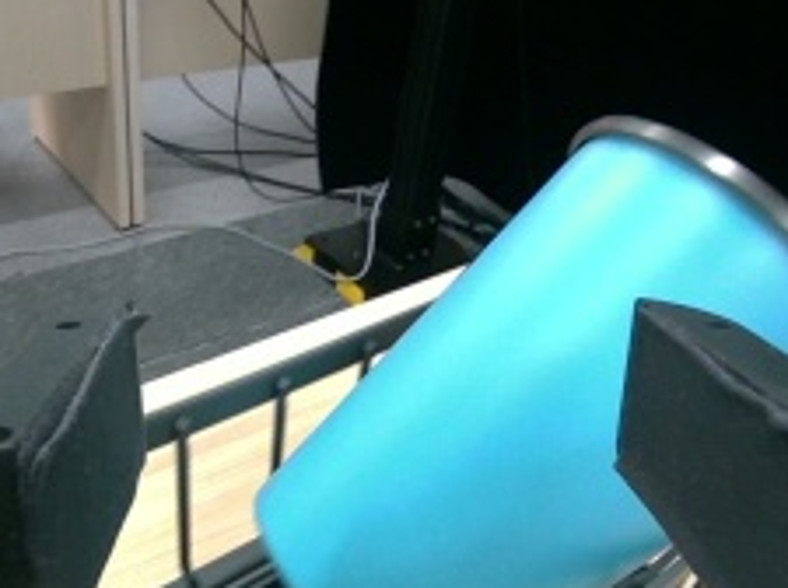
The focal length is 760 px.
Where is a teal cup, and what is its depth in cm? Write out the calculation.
Pixel: (453, 516)
Endpoints: (464, 275), (654, 552)
Size in the image = √((654 − 464)² + (552 − 275)²) = 336 px
True size ≈ 6.9 cm
Distance = focal length × true size / size in the image = 760 × 6.9 / 336 = 15.6 cm
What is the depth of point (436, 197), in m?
1.492
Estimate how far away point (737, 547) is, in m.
0.077
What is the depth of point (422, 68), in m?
1.321
